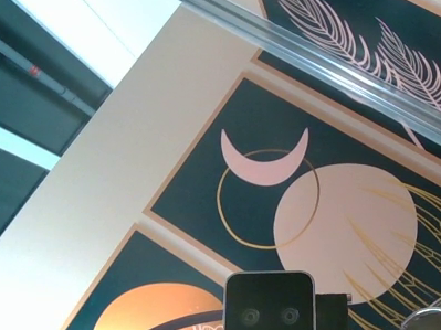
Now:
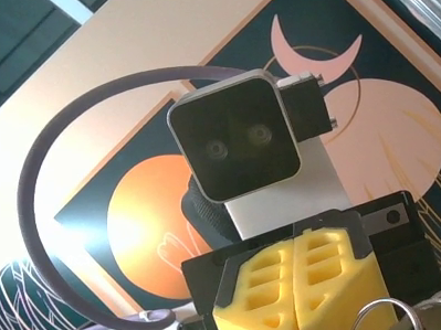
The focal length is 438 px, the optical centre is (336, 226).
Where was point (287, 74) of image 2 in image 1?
[245, 181]
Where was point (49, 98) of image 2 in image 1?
[17, 257]
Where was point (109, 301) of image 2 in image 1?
out of view
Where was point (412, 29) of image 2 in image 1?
[355, 111]
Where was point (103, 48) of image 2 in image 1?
[64, 197]
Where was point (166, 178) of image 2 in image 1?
[142, 310]
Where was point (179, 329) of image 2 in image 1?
out of view
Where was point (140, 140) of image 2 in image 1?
[111, 278]
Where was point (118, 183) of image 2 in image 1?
[95, 327]
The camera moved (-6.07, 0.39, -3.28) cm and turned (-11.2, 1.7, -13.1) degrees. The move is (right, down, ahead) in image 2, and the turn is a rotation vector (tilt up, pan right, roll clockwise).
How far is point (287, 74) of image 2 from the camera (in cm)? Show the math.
Match in image 1: (245, 181)
Lens distortion: small
Corrected for the turn = (245, 181) rotated by (11.2, -1.7, 13.1) degrees = (250, 69)
Disparity in x = 250 − 287 = -37 px
Pixels from centre = 250 − 336 = -86 px
Depth = (focal length × move right − pixels from centre × move ahead) ÷ disparity = (438 × (-6.07) − (-86) × (-3.28)) ÷ (-37) = (-2658.66 − 282.08) ÷ (-37) = -2940.74 ÷ (-37) = 79.5 cm
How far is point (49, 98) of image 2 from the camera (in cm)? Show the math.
Match in image 1: (17, 257)
Lens distortion: too large to triangulate
Depth ≈ 78.1 cm
